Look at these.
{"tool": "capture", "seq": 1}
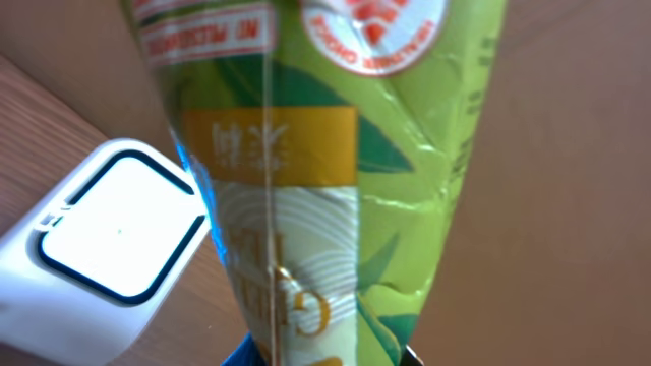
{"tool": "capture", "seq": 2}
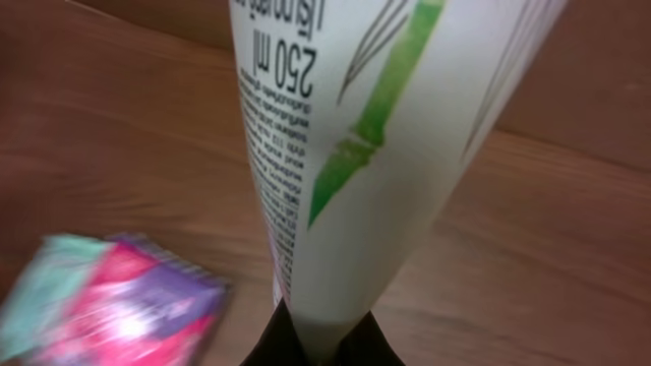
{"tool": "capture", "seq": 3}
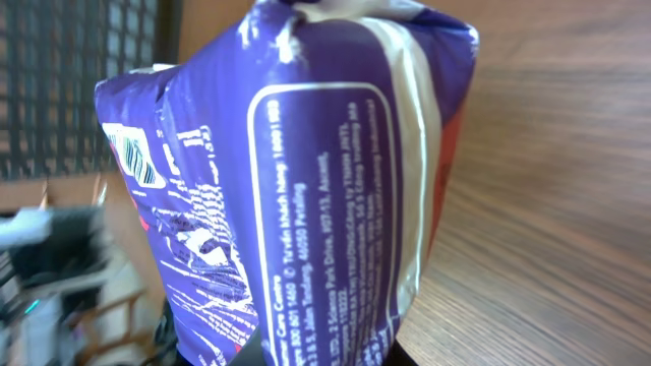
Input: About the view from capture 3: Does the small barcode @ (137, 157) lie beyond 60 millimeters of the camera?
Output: Yes.
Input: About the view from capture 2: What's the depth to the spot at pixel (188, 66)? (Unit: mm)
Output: About 477 millimeters.
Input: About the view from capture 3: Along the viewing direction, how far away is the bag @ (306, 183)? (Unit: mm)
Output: About 54 millimeters.
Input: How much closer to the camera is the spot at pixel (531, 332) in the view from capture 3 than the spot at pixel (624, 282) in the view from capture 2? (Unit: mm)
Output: 137 millimeters.
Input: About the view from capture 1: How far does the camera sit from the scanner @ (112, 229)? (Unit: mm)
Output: About 199 millimeters.
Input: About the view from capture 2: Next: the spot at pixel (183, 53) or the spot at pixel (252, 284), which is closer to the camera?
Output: The spot at pixel (252, 284).
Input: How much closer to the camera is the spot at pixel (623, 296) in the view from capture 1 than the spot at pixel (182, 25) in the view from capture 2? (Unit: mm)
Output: 171 millimeters.
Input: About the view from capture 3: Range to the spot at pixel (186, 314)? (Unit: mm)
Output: About 132 millimeters.
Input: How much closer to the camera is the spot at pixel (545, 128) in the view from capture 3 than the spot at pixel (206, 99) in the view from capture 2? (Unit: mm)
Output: 239 millimeters.
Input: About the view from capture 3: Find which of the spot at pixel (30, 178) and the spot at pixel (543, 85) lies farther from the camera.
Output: The spot at pixel (30, 178).
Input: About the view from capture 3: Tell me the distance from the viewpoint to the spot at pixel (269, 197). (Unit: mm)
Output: About 55 millimeters.
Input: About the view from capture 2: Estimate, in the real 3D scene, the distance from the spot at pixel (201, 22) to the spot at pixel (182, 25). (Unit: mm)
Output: About 42 millimeters.
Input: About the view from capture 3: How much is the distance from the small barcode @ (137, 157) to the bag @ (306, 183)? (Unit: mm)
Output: About 84 millimeters.
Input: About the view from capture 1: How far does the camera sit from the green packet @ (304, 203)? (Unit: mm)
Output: About 61 millimeters.
